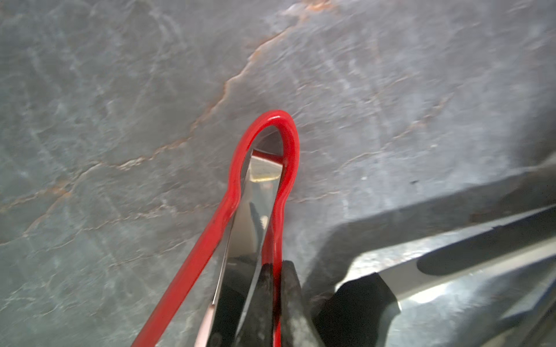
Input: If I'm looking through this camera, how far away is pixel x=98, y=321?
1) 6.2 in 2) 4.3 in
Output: 2) 4.3 in
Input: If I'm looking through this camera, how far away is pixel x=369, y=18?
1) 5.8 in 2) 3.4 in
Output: 2) 3.4 in
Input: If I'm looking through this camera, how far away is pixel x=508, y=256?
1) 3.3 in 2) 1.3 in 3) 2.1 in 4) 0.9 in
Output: 1) 3.3 in
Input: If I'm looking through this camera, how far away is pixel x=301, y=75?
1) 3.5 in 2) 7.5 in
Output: 1) 3.5 in
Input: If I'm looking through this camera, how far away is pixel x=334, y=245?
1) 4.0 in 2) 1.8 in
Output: 1) 4.0 in
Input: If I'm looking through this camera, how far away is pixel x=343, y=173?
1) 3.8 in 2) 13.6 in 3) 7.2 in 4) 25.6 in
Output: 1) 3.8 in
